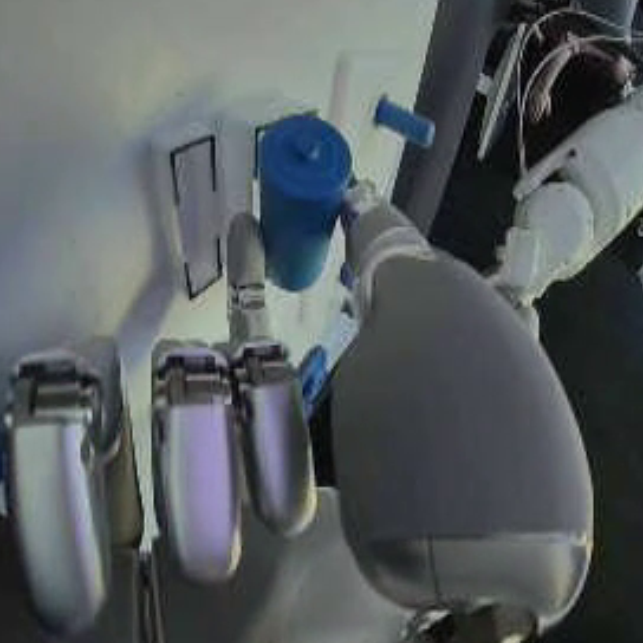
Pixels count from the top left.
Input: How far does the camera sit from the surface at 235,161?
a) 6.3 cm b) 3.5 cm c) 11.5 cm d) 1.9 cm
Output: c)
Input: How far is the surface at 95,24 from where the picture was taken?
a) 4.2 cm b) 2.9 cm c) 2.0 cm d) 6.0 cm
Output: d)
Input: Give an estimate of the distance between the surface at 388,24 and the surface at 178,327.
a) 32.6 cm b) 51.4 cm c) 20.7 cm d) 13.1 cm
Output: c)
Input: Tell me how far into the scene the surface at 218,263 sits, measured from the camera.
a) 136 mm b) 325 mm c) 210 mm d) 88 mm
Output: a)
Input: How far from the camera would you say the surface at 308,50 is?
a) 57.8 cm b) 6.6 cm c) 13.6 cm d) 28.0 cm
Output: c)
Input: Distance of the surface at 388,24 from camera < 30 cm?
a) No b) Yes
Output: b)
